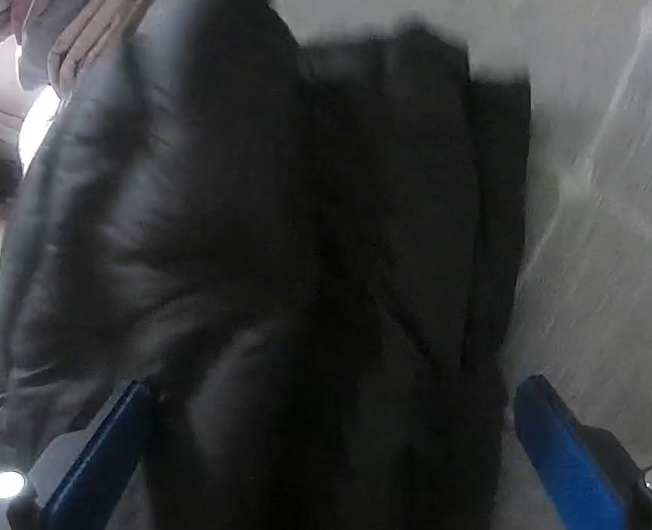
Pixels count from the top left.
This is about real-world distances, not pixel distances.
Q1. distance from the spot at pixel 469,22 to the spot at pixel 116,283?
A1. 18.6 cm

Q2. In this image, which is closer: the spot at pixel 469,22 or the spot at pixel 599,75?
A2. The spot at pixel 599,75

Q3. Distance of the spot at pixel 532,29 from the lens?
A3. 17.0 cm

